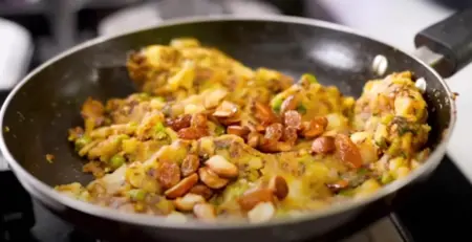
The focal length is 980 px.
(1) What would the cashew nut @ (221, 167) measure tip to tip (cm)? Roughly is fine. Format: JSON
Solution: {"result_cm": 2}
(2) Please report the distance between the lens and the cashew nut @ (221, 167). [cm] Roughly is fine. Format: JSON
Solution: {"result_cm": 56}
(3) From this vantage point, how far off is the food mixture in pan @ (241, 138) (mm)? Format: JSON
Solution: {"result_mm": 597}
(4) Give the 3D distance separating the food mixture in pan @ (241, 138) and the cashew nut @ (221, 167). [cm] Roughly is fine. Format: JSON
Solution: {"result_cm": 4}
